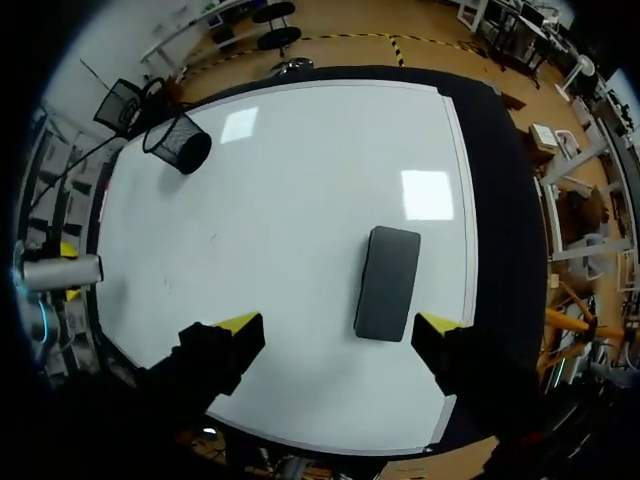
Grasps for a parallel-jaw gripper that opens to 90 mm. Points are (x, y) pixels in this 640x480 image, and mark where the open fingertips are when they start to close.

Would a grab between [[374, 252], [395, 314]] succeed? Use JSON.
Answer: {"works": false, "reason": "too_narrow"}

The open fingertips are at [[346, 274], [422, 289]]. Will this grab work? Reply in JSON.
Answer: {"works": true}

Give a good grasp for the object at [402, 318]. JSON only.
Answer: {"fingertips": [[352, 278], [416, 288]]}

